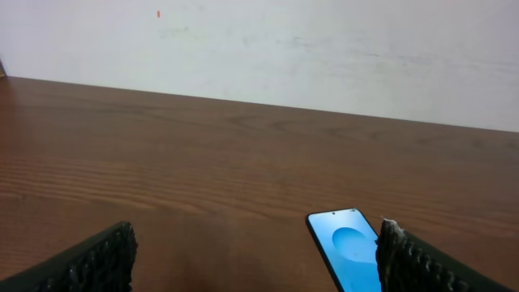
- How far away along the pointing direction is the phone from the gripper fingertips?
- Around 15.9 centimeters forward.
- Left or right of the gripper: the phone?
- Right, that's it.
